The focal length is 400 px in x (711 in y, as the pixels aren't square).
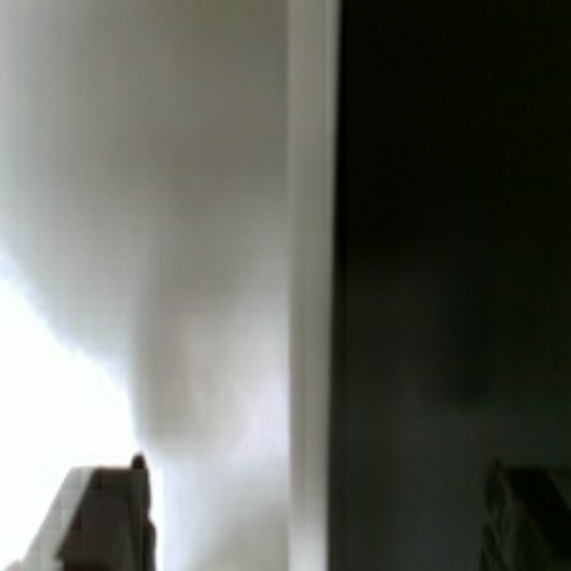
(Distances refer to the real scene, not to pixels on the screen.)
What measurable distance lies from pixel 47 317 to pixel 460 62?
94mm

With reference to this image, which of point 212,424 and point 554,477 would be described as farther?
point 212,424

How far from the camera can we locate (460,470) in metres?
0.100

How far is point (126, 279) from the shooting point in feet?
0.293

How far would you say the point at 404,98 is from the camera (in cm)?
8.4

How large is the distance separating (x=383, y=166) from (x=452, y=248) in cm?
1.9

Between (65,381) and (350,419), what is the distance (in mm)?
67

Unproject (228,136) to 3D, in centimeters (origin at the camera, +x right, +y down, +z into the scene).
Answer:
(-1.3, -1.7, 8.3)

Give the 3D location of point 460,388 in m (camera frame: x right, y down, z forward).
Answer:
(0.040, 0.014, 0.096)

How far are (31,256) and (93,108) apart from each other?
0.078 ft

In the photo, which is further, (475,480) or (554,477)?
(475,480)

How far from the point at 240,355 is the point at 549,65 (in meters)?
0.074

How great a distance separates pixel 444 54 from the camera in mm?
82

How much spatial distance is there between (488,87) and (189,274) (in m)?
0.067

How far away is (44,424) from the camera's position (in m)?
0.095

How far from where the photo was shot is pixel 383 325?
0.093 m

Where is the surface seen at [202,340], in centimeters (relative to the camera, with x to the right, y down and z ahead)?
(-2.0, 0.8, 9.2)

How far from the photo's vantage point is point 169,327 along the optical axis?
0.299 feet

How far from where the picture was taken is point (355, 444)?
0.324ft

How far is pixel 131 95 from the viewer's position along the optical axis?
8.2 centimetres
